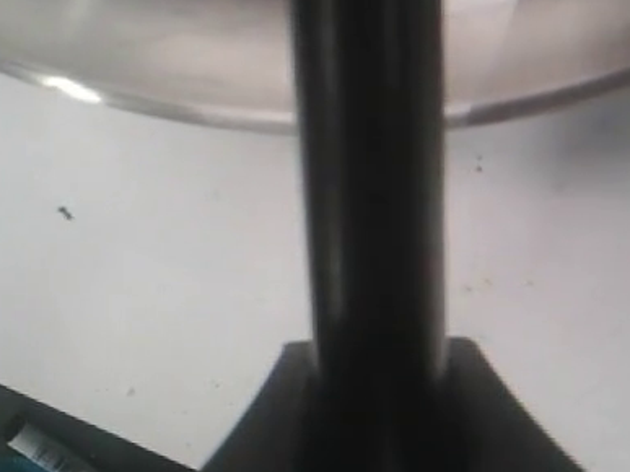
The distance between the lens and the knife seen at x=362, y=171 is 9.0cm.
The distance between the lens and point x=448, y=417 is 9.8cm.
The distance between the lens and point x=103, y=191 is 16.2cm.
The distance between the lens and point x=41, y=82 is 14.9cm.
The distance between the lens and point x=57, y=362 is 20.5cm.
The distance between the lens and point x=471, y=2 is 11.1cm.
